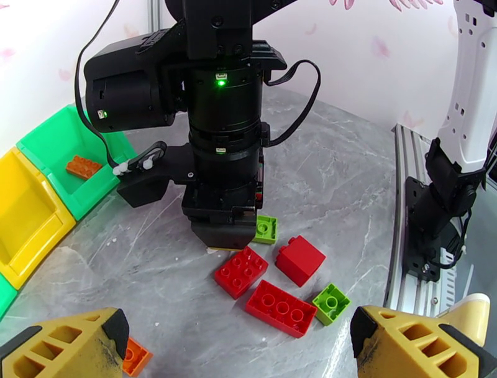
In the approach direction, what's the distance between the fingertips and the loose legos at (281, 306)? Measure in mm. 102 millimetres
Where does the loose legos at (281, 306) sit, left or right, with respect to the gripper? Right
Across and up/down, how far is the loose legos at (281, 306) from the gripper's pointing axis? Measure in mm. 37 millimetres to the right, 117 millimetres down
